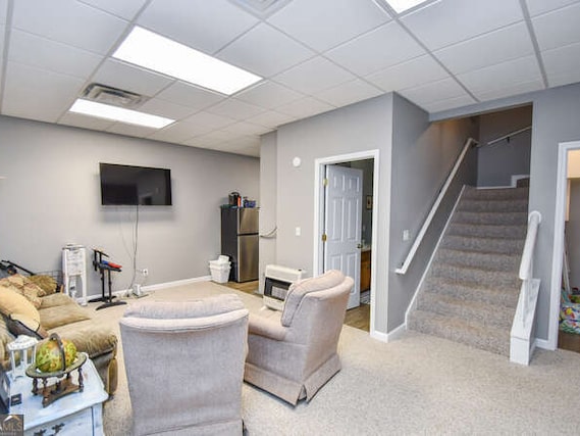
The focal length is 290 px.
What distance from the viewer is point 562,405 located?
2.17 meters

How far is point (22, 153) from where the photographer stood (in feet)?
12.9

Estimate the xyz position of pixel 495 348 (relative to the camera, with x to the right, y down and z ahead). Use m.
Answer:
(2.05, 1.30, 2.96)

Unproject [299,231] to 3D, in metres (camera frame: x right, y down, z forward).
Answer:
(0.12, 0.19, 4.13)

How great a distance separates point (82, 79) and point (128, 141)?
2299 millimetres

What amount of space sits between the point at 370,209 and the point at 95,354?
495 cm

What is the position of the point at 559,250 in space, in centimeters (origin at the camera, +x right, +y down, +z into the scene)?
(270, 33, 299)

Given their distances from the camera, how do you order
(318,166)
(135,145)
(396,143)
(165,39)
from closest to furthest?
(165,39) → (396,143) → (318,166) → (135,145)

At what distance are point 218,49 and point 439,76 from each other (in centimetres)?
200

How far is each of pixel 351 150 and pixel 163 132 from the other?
3003mm

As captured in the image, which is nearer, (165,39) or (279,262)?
(165,39)

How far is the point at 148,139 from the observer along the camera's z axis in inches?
200

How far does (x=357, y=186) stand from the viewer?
4431mm

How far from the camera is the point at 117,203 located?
15.0ft

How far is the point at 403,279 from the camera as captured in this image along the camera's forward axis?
3.51m

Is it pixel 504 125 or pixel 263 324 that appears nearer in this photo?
pixel 263 324

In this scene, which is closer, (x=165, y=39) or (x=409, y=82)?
(x=165, y=39)

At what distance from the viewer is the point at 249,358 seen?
7.79 feet

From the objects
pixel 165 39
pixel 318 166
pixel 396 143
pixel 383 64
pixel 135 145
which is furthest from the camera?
pixel 135 145

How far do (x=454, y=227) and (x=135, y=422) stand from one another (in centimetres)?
463

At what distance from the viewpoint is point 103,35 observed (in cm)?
206

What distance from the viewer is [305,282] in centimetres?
214

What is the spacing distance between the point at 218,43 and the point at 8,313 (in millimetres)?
2599
